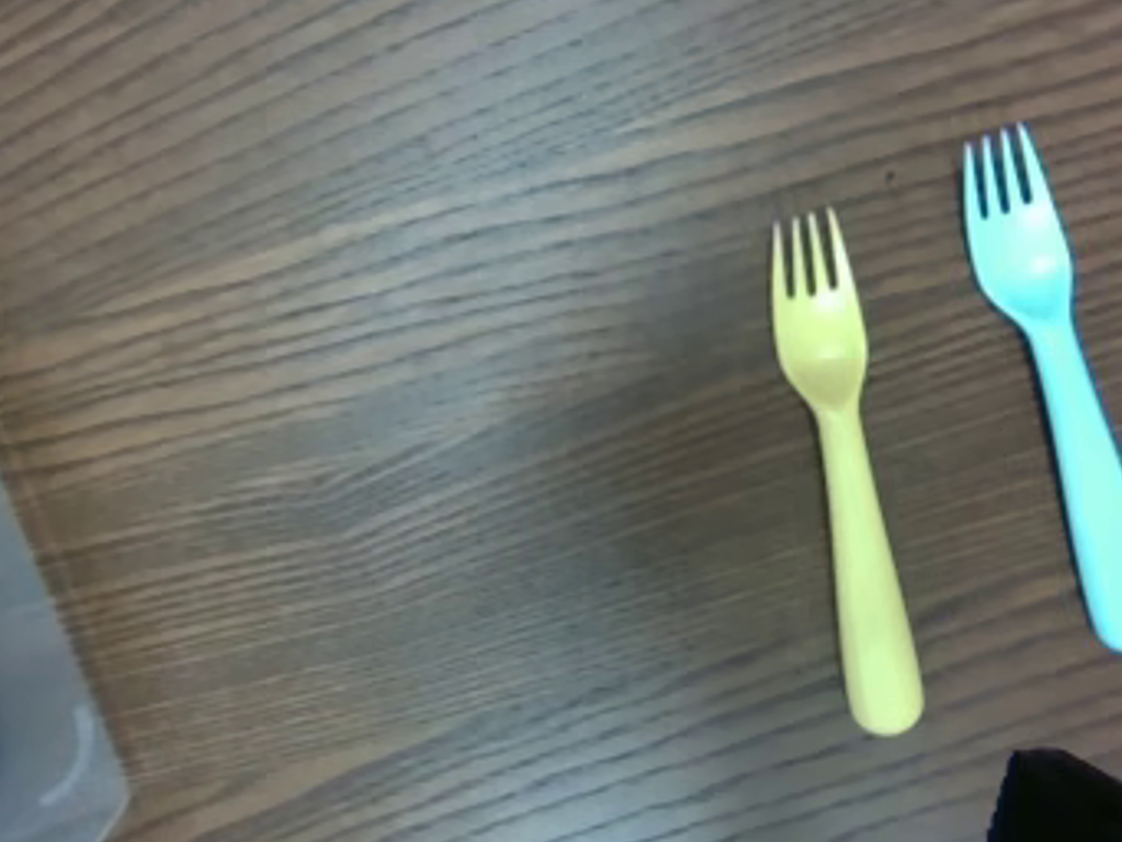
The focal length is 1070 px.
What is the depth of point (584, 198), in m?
0.32
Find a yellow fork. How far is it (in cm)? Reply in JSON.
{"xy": [817, 314], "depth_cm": 30.9}
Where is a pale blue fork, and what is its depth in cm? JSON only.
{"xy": [1015, 225], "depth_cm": 29.8}
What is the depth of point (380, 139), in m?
0.32
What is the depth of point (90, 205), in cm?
33.8
